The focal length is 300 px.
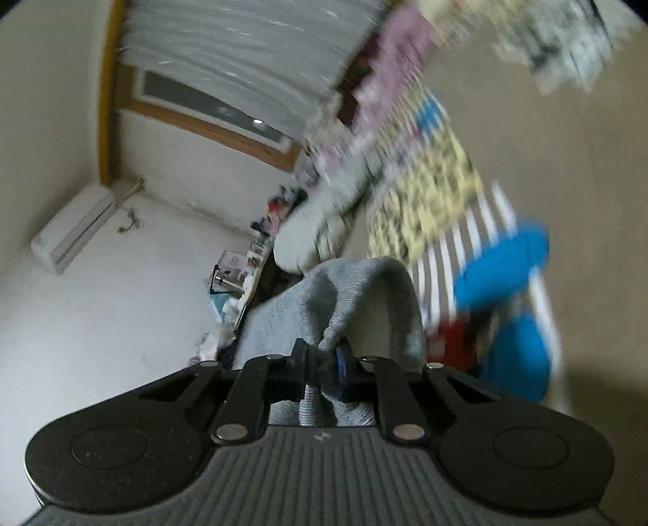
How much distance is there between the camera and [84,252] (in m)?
1.711

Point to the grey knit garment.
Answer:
(357, 300)

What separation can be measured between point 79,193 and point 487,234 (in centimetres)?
266.4

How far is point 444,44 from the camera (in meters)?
0.741

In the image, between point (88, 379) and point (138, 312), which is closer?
point (88, 379)

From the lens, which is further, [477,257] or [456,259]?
[456,259]

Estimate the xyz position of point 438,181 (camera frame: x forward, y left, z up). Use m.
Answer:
(0.463, -0.197, 0.155)

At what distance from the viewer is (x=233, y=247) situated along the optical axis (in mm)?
2293

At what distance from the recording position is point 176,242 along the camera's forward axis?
2099 millimetres

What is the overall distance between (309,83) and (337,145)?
463mm

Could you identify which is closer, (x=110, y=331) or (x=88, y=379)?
(x=88, y=379)

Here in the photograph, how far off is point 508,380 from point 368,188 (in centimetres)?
76.6

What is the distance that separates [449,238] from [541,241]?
157 millimetres

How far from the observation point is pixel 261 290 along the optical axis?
1.503 meters

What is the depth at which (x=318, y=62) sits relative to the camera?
1322 mm

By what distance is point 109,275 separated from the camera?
171.5cm

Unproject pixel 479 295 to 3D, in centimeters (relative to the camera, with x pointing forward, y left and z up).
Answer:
(27.0, -15.8, -2.2)

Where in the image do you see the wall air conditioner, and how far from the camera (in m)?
(73, 227), 1.607 m

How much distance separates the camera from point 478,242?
305 millimetres
